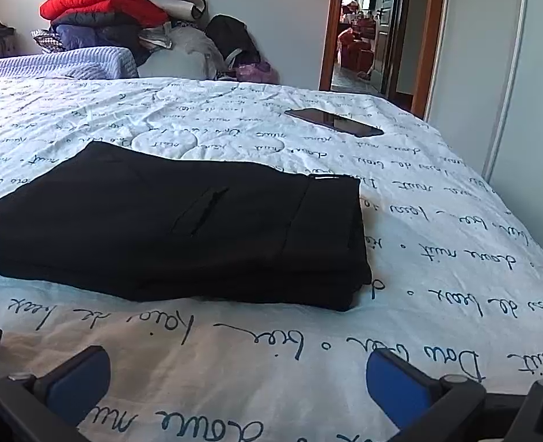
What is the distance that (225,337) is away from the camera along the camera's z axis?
22.2 cm

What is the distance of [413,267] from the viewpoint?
309 mm

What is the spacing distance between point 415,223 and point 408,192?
0.070 metres

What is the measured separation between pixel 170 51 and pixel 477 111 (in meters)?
1.687

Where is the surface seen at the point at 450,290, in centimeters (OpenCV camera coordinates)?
(12.7, 4.7, 28.2)

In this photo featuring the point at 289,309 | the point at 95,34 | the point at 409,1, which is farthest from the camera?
the point at 409,1

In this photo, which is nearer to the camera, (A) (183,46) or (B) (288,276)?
(B) (288,276)

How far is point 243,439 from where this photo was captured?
0.537 feet

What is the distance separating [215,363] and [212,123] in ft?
1.531

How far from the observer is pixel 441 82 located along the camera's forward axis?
5.083ft

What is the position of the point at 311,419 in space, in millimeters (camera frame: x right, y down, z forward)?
(19, 88, 176)

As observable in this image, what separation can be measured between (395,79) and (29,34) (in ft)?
11.073

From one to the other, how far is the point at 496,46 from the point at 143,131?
99.0 cm

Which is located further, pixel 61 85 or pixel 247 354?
pixel 61 85

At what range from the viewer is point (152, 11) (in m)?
2.104

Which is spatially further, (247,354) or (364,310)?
(364,310)

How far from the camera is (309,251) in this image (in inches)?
10.26

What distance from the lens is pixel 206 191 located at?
1.100ft

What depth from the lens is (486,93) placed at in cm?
108.5

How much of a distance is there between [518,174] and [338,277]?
81.0cm

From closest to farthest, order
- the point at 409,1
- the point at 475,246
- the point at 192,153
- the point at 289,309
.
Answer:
the point at 289,309
the point at 475,246
the point at 192,153
the point at 409,1

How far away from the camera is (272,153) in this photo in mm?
511

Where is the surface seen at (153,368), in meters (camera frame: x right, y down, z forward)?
(-0.057, 0.071, 0.193)
